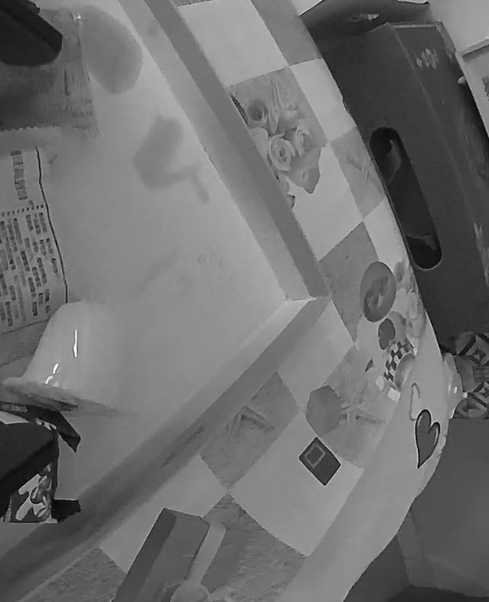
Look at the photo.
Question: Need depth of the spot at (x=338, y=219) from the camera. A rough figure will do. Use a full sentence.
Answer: Measured from the camera, the spot at (x=338, y=219) is 291 millimetres away.

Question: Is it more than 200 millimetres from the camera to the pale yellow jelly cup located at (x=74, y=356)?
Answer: No

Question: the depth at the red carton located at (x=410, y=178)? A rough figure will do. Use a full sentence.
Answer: Seen from the camera, the red carton located at (x=410, y=178) lies at a depth of 395 millimetres.

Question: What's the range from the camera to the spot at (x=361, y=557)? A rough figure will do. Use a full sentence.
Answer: The distance from the camera to the spot at (x=361, y=557) is 292 millimetres.

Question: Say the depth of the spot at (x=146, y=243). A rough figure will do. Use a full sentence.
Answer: As far as I can tell, the spot at (x=146, y=243) is 194 millimetres from the camera.

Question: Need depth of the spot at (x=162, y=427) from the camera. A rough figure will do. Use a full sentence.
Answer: The camera is separated from the spot at (x=162, y=427) by 189 millimetres.

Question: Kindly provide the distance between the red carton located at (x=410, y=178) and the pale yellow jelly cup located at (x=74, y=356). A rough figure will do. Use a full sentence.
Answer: From the red carton located at (x=410, y=178) to the pale yellow jelly cup located at (x=74, y=356) it is 370 millimetres.

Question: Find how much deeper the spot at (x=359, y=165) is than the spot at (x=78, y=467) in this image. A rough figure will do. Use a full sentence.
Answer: From the viewpoint, the spot at (x=359, y=165) is farther than the spot at (x=78, y=467) by approximately 151 millimetres.

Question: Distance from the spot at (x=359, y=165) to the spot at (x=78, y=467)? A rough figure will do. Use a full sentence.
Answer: distance from the spot at (x=78, y=467) to the spot at (x=359, y=165) is roughly 280 millimetres

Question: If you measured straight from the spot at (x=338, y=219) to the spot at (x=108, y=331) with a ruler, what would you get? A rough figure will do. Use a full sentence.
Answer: The estimated distance from the spot at (x=108, y=331) to the spot at (x=338, y=219) is 195 millimetres.

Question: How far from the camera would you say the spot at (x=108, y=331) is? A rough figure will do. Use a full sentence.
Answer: The spot at (x=108, y=331) is at a depth of 146 millimetres.

